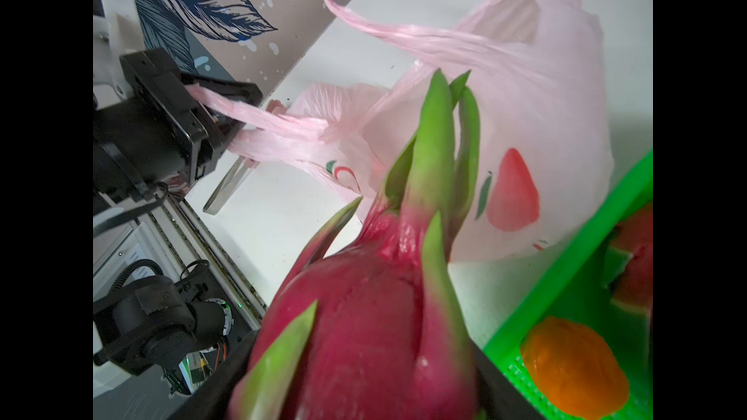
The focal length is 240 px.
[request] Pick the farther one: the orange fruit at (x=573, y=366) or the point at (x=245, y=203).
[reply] the point at (x=245, y=203)
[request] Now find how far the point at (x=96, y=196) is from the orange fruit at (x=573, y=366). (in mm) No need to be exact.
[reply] ~376 millimeters
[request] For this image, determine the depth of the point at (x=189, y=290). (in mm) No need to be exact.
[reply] ~370 millimeters
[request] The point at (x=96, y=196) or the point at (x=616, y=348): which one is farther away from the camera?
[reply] the point at (x=616, y=348)
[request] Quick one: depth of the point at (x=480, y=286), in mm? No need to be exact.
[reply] ~305 millimeters
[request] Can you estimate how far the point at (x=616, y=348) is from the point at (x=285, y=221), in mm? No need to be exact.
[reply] ~430 millimeters
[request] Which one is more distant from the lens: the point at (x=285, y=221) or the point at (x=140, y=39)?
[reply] the point at (x=285, y=221)
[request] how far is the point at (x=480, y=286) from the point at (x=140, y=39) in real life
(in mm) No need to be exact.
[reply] ~410 millimeters
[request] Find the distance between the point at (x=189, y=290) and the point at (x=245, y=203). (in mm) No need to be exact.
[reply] ~160 millimeters
